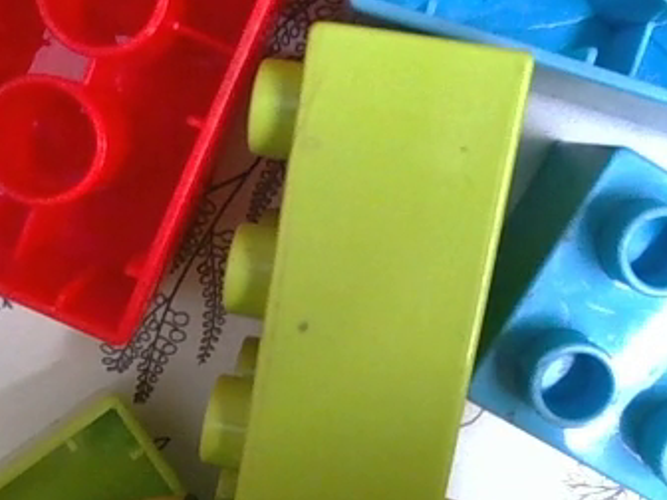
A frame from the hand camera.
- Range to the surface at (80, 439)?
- Maybe 4.0 in.
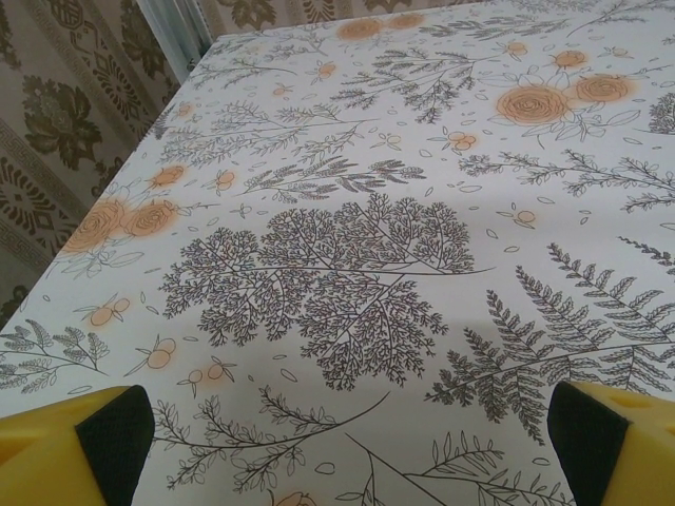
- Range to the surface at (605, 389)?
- Maybe 3.3 in.
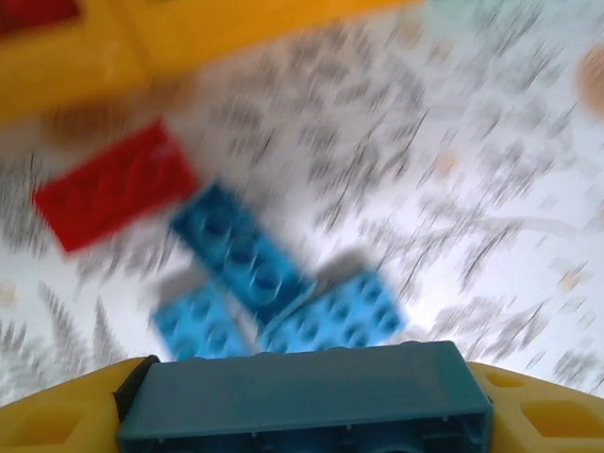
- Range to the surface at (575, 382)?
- Maybe 8.4 in.
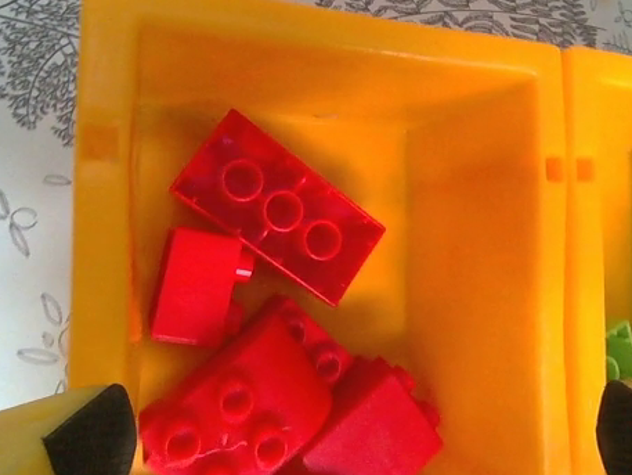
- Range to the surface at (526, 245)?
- Maybe 5.8 in.
